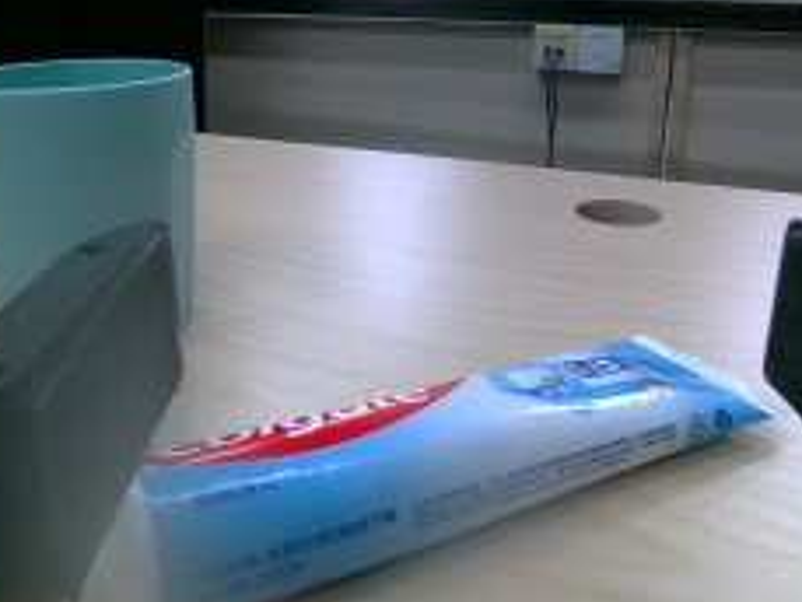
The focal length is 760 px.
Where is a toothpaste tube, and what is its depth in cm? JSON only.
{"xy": [267, 509], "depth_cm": 15.8}
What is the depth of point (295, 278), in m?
0.353
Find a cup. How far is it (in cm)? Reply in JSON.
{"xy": [68, 131], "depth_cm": 23.8}
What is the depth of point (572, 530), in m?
0.194
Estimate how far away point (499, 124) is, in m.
1.530
